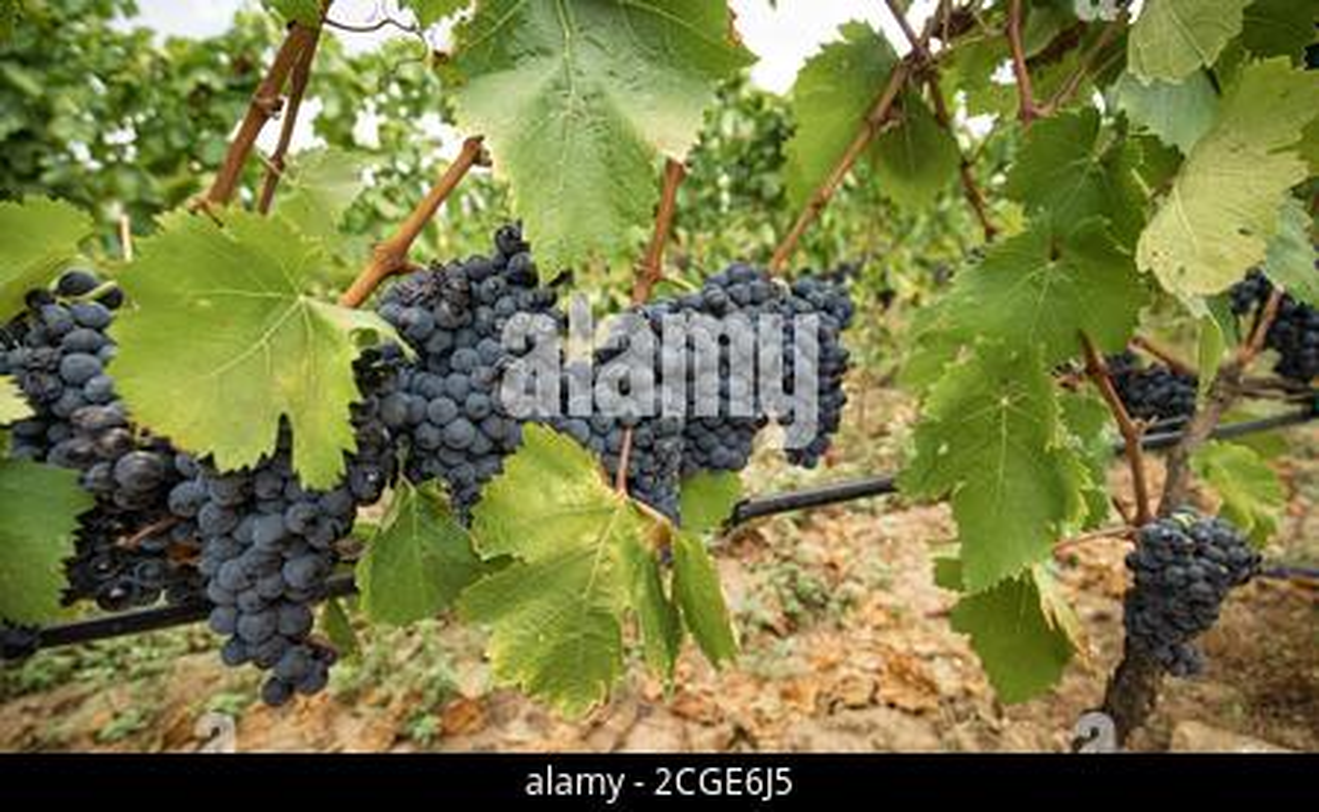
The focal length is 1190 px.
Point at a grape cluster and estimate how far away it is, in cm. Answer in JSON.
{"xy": [282, 546], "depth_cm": 52.1}
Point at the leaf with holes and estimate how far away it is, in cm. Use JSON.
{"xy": [238, 344], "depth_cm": 50.2}
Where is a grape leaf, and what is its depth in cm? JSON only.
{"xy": [564, 576], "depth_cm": 57.0}
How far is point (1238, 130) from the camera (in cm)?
61.3
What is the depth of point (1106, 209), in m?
0.649
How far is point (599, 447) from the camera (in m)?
0.572
